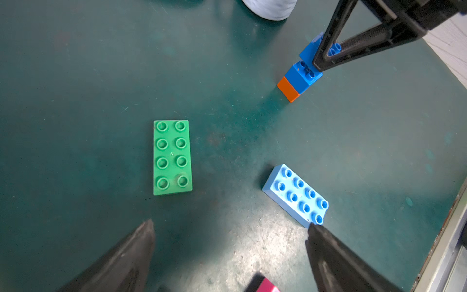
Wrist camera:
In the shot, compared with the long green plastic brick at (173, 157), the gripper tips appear lower.
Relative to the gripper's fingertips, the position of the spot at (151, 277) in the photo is lower.
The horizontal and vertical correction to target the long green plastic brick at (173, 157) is 5.2 cm to the left and 1.1 cm up.
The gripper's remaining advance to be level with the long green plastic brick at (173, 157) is 6.2 cm.
